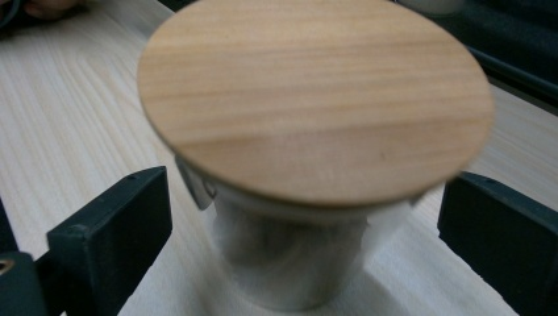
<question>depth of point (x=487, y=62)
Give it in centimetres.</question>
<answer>about 19.7 cm</answer>
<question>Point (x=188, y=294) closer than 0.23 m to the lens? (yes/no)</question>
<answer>yes</answer>
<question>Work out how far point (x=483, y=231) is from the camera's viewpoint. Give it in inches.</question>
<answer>about 2.8 in</answer>
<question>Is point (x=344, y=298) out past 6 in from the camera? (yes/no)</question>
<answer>no</answer>
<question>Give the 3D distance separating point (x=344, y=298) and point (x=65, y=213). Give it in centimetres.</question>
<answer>about 12.4 cm</answer>
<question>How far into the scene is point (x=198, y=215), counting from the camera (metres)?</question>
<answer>about 0.128 m</answer>
